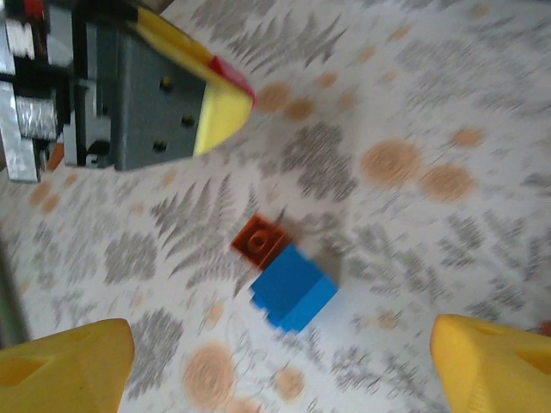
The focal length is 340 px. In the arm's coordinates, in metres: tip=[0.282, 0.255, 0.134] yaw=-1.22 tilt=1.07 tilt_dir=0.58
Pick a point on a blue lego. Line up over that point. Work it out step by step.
Blue lego: pixel (293, 288)
Spot straight below the gripper: (365, 378)
Error right in the image ≈ -0.028 m
Error up in the image ≈ 0.045 m
Image right, in the arm's axes = (cos(yaw), sin(yaw)) = (cos(-1.22), sin(-1.22)) = (0.344, -0.939)
Image up, in the arm's axes = (-sin(yaw), cos(yaw)) = (0.939, 0.344)
Move = error right × image right + error up × image up = -0.028 × (0.344, -0.939) + 0.045 × (0.939, 0.344) = (0.033, 0.042) m
New position = tip + move = (0.282, 0.255) + (0.033, 0.042) = (0.315, 0.297) m
Length of the move = √(0.033² + 0.042²) = 0.053 m
Lined up to begin with (within 0.02 m)? 0.053 ≥ 0.02, so no
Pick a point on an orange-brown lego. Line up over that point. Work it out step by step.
Orange-brown lego: pixel (260, 242)
Spot straight below the gripper: (365, 378)
Error right in the image ≈ -0.055 m
Error up in the image ≈ 0.087 m
Image right, in the arm's axes = (cos(yaw), sin(yaw)) = (cos(-1.22), sin(-1.22)) = (0.344, -0.939)
Image up, in the arm's axes = (-sin(yaw), cos(yaw)) = (0.939, 0.344)
Move = error right × image right + error up × image up = -0.055 × (0.344, -0.939) + 0.087 × (0.939, 0.344) = (0.063, 0.082) m
New position = tip + move = (0.282, 0.255) + (0.063, 0.082) = (0.345, 0.337) m
Length of the move = √(0.063² + 0.082²) = 0.103 m
Lined up to begin with (within 0.02 m)? 0.103 ≥ 0.02, so no
